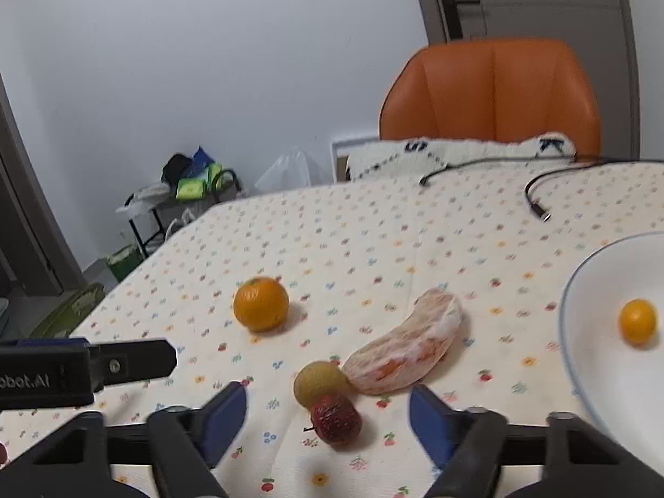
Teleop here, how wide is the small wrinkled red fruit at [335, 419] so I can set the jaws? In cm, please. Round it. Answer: 2 cm
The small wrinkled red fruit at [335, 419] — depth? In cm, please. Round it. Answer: 18 cm
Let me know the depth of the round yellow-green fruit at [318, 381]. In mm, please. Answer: 204 mm
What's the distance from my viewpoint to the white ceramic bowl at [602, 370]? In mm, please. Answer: 163 mm
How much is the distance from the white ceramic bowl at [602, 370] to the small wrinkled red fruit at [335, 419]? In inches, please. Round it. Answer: 5 in
